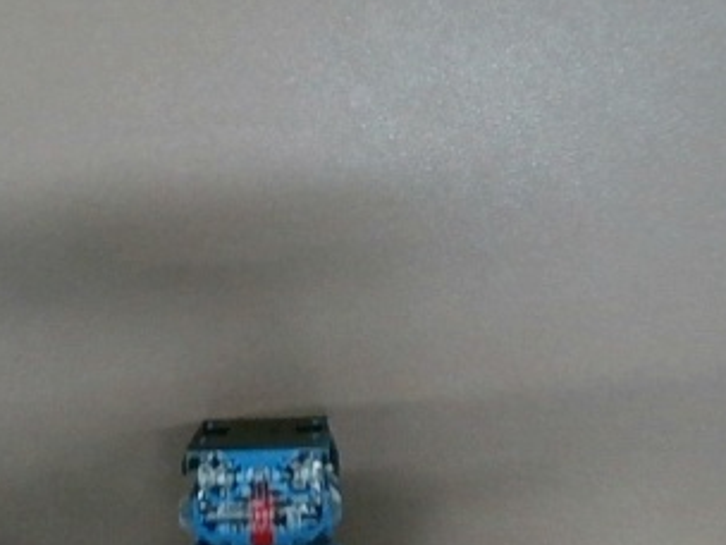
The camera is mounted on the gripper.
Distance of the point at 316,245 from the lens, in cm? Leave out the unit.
22.9
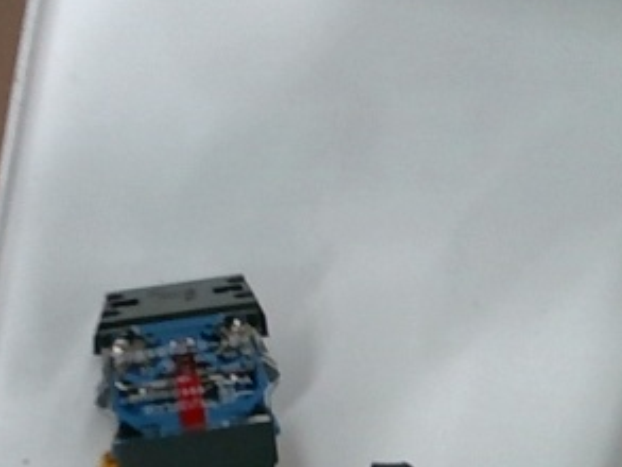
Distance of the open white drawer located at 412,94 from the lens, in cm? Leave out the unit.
22.8
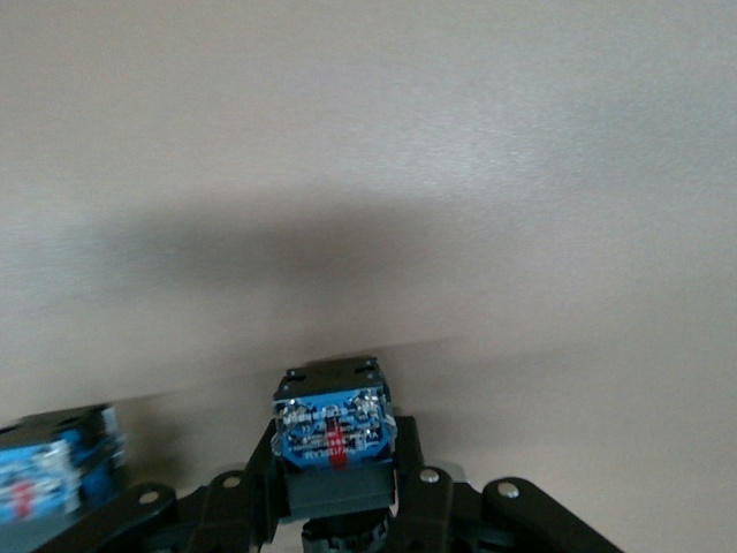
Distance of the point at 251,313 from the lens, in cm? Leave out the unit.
15.8
